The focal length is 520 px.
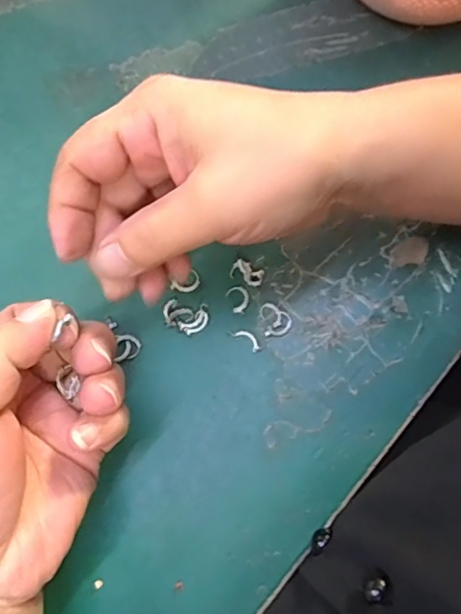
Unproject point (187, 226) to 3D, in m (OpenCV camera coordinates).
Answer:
(-0.015, -0.028, 0.180)

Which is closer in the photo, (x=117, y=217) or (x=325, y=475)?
(x=117, y=217)

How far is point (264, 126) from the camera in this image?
0.568ft

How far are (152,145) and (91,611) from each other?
0.191 m

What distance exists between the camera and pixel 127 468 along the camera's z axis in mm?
237

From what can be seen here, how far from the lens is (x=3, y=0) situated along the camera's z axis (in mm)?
320

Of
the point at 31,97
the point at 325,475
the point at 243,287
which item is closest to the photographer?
the point at 325,475

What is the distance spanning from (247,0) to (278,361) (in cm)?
22.1

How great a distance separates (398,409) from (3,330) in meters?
0.172

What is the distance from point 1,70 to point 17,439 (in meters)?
0.232

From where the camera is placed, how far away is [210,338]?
0.252 meters

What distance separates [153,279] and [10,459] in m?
0.087

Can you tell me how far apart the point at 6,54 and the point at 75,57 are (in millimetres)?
42

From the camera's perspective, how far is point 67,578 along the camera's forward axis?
0.741 feet

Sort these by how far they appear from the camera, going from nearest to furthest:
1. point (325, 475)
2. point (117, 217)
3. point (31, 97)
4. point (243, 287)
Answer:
point (117, 217) < point (325, 475) < point (243, 287) < point (31, 97)

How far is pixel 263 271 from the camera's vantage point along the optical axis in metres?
0.260

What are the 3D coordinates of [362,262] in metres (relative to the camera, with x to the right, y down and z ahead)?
(0.067, -0.022, 0.259)

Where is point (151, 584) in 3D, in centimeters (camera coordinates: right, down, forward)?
(-3.3, 11.7, 22.1)

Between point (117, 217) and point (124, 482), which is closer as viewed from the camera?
point (117, 217)

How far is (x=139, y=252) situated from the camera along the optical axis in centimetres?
19.3

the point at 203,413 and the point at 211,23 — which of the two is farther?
the point at 211,23

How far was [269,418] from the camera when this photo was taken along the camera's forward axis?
24.0cm

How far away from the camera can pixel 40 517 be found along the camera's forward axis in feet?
0.602
